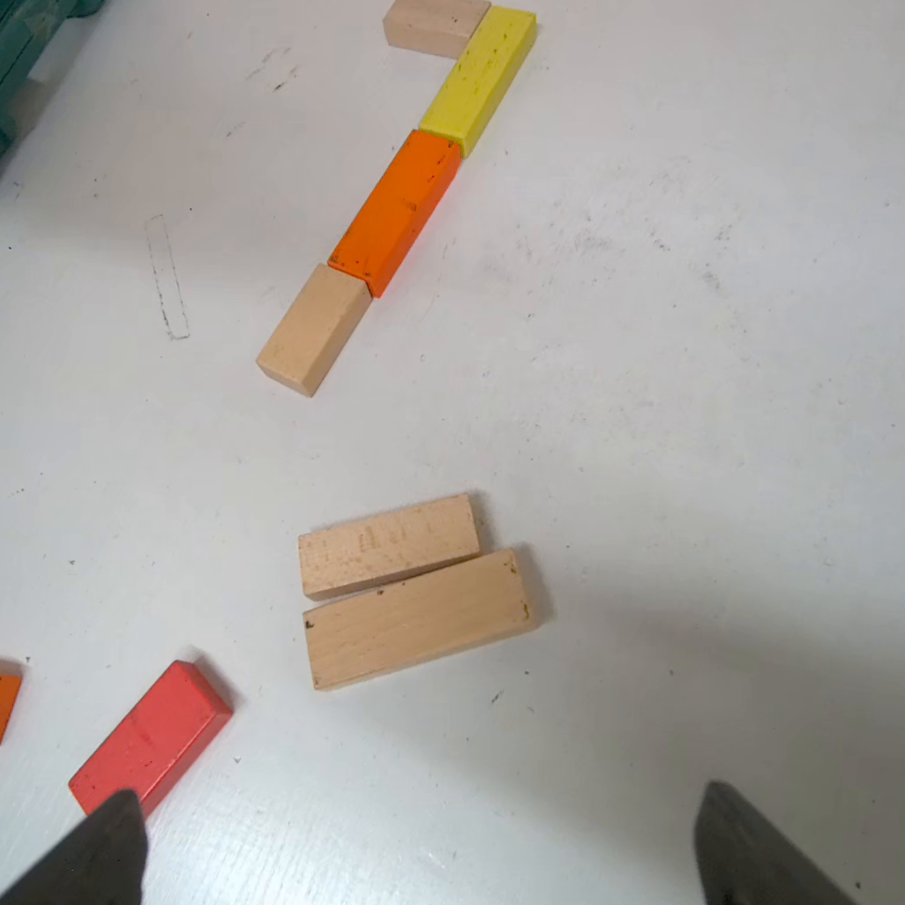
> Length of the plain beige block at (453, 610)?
It's about 0.089 m long.
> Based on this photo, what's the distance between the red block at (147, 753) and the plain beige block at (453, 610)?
Somewhere around 0.133 m.
